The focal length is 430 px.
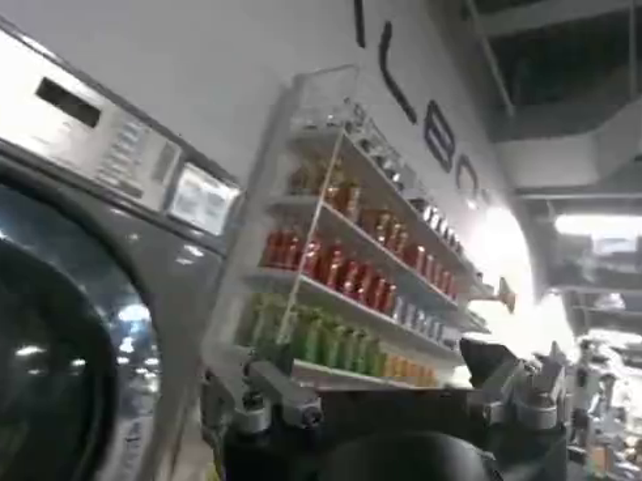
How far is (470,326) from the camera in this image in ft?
12.533

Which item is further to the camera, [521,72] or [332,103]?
[521,72]

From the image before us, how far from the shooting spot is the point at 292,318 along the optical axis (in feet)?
5.868

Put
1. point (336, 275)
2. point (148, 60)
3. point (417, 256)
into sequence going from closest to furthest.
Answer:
point (148, 60)
point (336, 275)
point (417, 256)

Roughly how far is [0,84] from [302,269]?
1.395 meters

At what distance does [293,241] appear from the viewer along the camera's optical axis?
1.836m

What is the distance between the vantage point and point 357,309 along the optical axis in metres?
2.058

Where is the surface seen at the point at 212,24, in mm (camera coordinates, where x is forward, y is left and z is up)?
(1725, 413, 833)

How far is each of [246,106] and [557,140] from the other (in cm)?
402.2

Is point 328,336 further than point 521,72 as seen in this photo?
No

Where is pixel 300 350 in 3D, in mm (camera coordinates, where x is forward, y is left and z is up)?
(1826, 83, -464)

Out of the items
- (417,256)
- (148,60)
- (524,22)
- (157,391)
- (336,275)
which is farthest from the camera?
(524,22)

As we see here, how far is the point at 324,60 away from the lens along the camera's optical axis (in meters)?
2.321

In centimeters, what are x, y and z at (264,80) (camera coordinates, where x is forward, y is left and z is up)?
(196.3, 24.3, 70.8)

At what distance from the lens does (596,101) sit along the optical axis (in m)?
4.398

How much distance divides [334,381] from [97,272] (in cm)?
166.1

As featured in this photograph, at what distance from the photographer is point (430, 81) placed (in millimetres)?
3469

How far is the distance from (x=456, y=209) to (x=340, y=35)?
2.188 m

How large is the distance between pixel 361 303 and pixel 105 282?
1701 mm

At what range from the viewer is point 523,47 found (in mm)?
4588

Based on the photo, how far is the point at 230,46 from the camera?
1.798m

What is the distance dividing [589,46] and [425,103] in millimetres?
2345

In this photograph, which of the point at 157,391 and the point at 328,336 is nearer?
the point at 157,391
